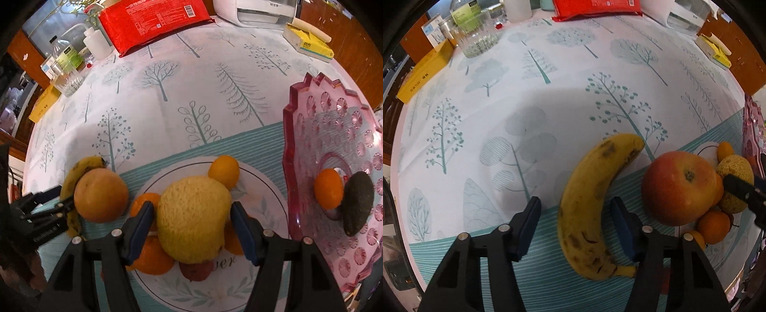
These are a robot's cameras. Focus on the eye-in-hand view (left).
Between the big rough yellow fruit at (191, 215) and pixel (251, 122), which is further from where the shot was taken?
pixel (251, 122)

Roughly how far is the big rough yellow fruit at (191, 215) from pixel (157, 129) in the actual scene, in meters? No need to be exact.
0.13 m

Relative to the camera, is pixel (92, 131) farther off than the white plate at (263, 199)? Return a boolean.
true

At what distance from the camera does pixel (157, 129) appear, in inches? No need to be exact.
7 in

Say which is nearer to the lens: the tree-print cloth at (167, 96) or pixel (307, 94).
pixel (307, 94)

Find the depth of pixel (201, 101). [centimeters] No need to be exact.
19 cm

